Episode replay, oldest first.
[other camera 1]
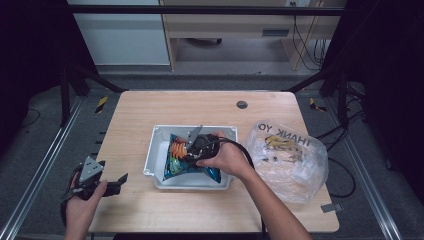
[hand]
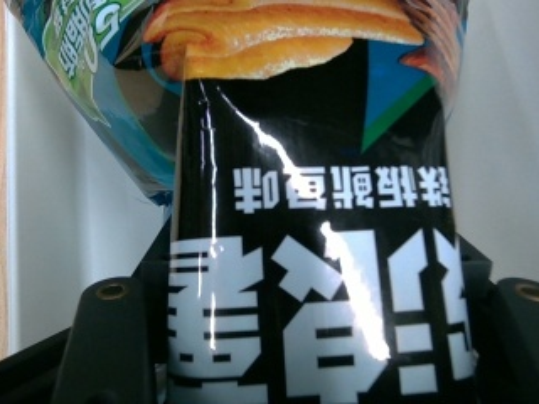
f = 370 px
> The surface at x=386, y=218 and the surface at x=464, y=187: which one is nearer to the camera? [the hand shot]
the surface at x=386, y=218
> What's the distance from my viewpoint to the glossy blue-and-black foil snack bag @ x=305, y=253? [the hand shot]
63mm
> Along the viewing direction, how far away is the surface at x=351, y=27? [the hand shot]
67mm
